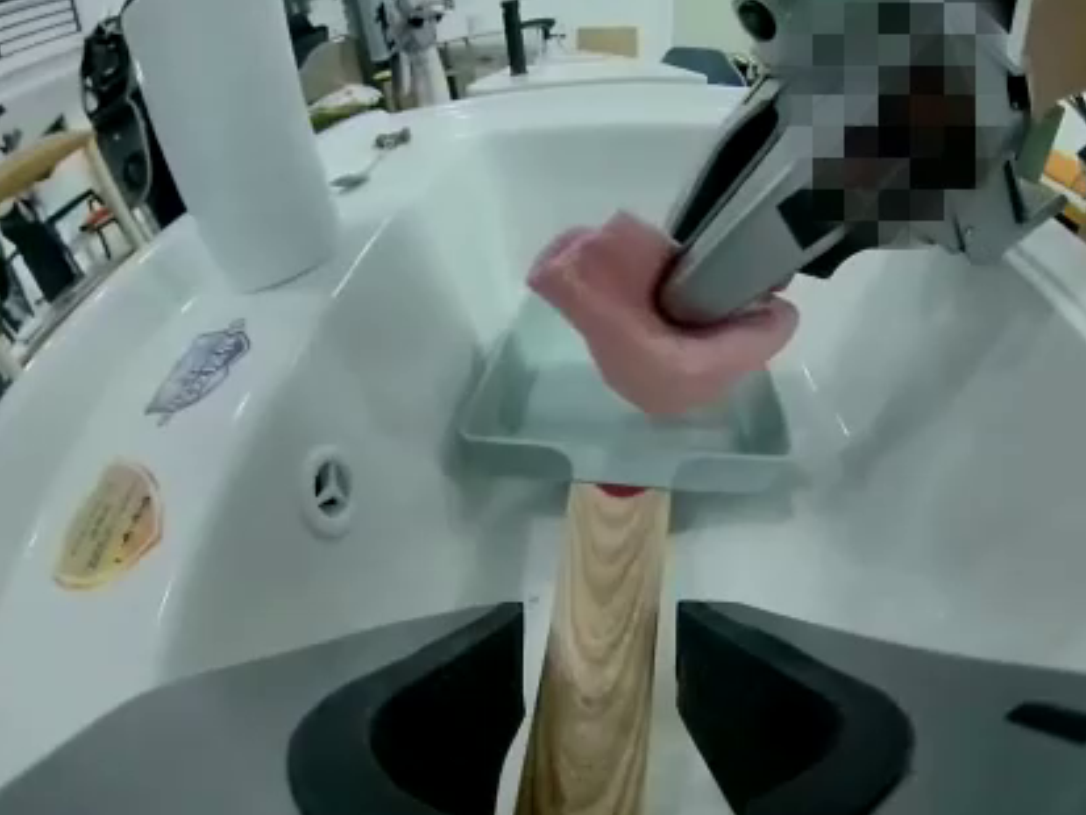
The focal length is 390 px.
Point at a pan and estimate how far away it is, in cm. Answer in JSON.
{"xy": [524, 427], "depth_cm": 23.7}
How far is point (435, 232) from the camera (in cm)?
20.9
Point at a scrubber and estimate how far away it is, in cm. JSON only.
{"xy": [642, 303], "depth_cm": 14.2}
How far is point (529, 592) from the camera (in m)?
0.19
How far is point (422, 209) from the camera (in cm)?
19.5
